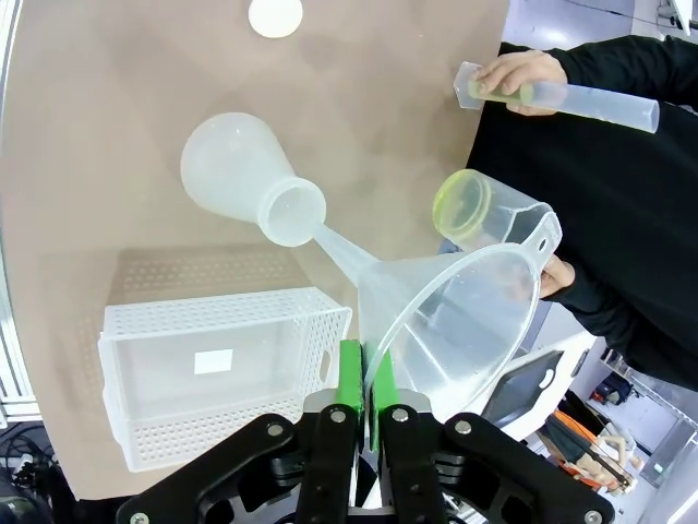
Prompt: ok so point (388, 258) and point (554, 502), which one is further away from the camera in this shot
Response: point (388, 258)

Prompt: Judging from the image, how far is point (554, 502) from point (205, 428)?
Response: roughly 51.0 cm

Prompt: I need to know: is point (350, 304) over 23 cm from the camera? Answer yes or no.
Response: yes

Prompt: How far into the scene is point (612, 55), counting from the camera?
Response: roughly 41.4 cm

